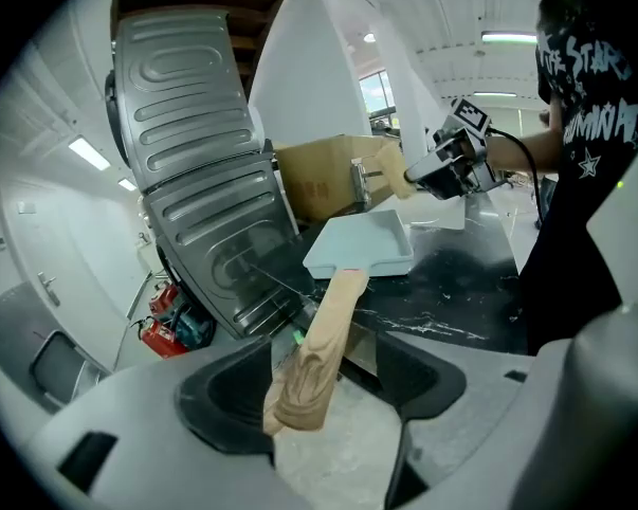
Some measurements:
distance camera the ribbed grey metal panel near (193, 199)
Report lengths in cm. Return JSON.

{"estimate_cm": 44.8}

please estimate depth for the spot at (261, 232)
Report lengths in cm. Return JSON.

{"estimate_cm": 66.2}

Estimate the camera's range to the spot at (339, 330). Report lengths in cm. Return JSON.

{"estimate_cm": 10.1}

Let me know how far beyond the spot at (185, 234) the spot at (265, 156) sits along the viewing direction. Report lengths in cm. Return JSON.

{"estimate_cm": 14.1}

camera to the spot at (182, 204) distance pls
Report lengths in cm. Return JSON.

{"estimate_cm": 42.8}

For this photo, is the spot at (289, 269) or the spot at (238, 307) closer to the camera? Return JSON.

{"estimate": "spot at (289, 269)"}

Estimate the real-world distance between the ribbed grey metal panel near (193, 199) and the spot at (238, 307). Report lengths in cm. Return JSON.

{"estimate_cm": 47.0}

